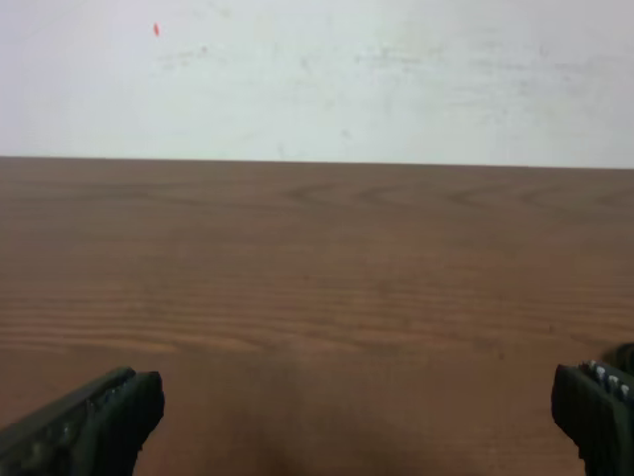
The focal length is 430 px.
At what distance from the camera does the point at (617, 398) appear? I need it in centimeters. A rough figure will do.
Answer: 7 cm
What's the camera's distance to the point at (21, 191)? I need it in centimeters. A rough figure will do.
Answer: 55 cm
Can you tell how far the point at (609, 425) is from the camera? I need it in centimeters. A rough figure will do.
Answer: 7 cm
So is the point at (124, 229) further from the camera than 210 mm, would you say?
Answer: yes
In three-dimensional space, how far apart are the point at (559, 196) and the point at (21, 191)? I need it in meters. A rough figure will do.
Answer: 0.66 m
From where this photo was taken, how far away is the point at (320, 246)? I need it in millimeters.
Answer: 434 mm
